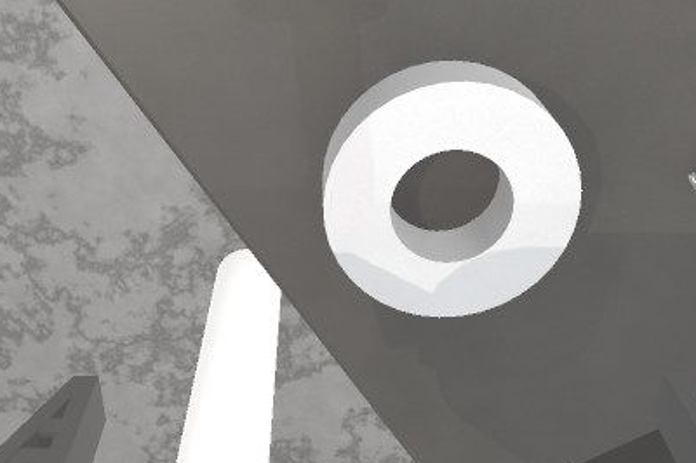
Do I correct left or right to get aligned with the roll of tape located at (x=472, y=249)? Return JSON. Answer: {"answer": "right"}
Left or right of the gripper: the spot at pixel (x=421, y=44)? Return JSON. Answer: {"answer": "right"}
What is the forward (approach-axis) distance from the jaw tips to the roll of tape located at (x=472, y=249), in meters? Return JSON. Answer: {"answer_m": 0.091}
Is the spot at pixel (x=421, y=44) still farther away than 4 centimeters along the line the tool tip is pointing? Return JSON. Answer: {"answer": true}
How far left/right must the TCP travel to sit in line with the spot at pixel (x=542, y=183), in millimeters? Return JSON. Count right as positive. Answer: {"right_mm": 47}
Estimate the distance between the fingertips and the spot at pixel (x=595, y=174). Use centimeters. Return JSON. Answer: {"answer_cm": 12.6}
